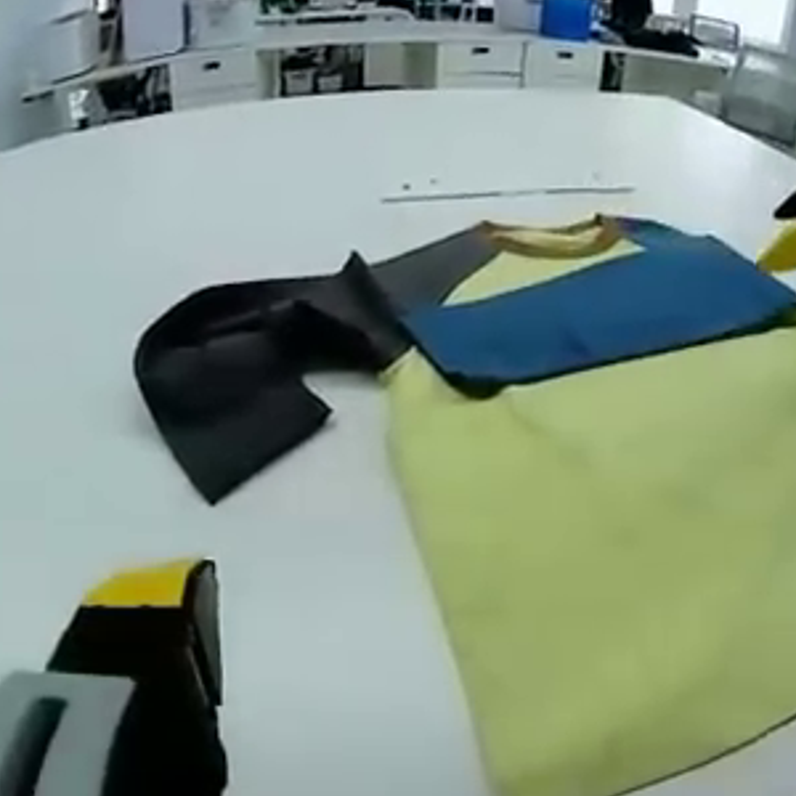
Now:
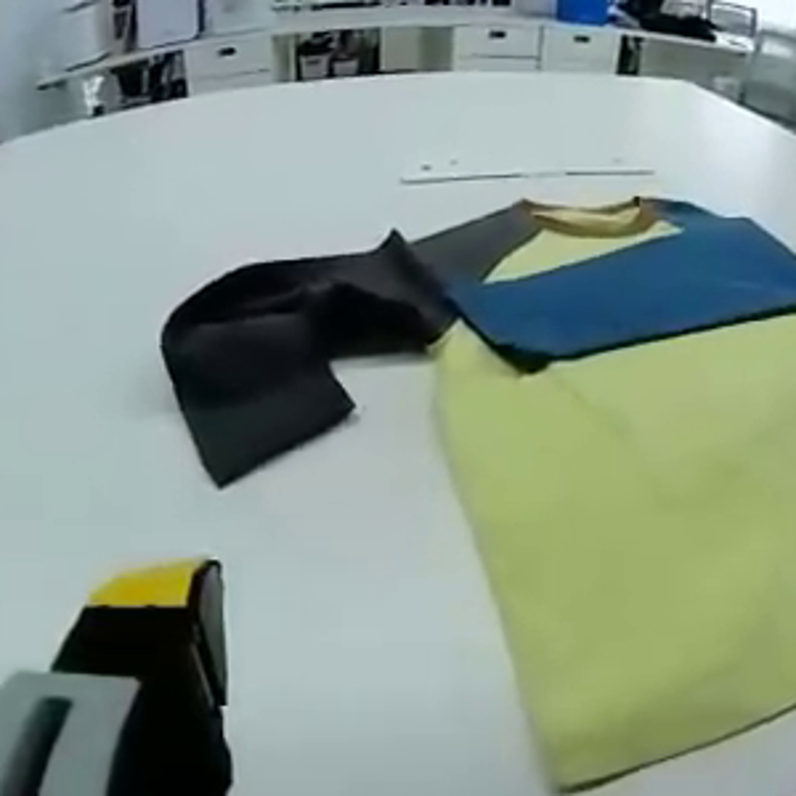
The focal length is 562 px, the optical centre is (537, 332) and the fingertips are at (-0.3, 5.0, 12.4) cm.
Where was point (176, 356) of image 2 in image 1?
[148, 380]
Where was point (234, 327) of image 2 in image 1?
[200, 350]
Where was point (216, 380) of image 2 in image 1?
[185, 404]
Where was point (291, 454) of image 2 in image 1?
[273, 466]
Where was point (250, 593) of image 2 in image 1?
[228, 607]
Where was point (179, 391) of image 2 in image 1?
[153, 411]
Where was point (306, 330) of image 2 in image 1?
[269, 349]
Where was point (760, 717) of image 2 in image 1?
[717, 751]
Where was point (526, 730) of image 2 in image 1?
[481, 766]
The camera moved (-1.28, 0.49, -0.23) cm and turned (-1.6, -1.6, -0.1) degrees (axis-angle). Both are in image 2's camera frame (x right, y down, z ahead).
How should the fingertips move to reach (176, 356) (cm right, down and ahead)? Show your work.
Same point in image 1: (148, 380)
Lens distortion: too large to triangulate
Depth by eye ~ 27.5 cm
Right of the camera ~ -20.8 cm
Down from the camera ~ 1.4 cm
Offset = (right, down, depth) - fingertips = (-20.8, 1.4, 27.5) - (-0.3, 5.0, 12.4) = (-20.5, -3.6, 15.1) cm
Between the fingers? no
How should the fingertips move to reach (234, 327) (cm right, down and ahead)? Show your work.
Same point in image 1: (200, 350)
Lens distortion: too large to triangulate
Depth by eye ~ 30.5 cm
Right of the camera ~ -18.3 cm
Down from the camera ~ -0.3 cm
Offset = (right, down, depth) - fingertips = (-18.3, -0.3, 30.5) - (-0.3, 5.0, 12.4) = (-18.0, -5.3, 18.1) cm
Between the fingers? no
